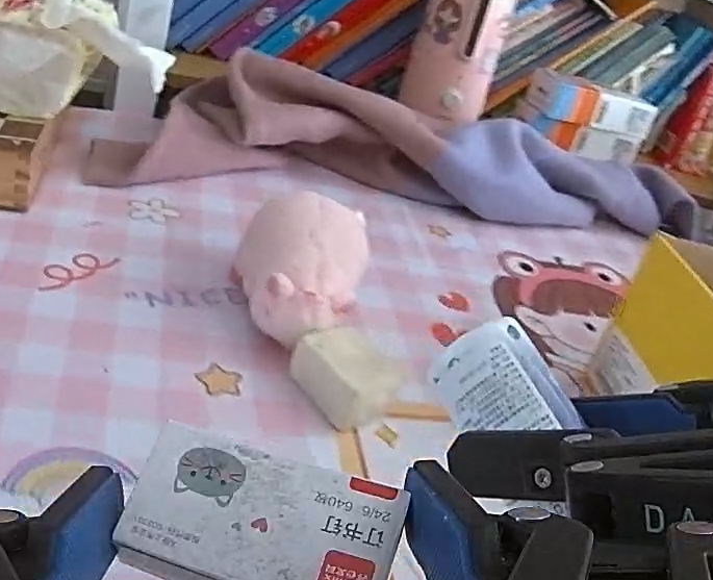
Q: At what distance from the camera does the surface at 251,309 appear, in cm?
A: It's 45.5 centimetres away.
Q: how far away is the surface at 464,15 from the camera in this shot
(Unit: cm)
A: About 70.4 centimetres from the camera.
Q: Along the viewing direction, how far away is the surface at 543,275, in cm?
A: Around 65.4 centimetres.
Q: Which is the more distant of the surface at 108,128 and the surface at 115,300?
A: The surface at 108,128 is more distant.
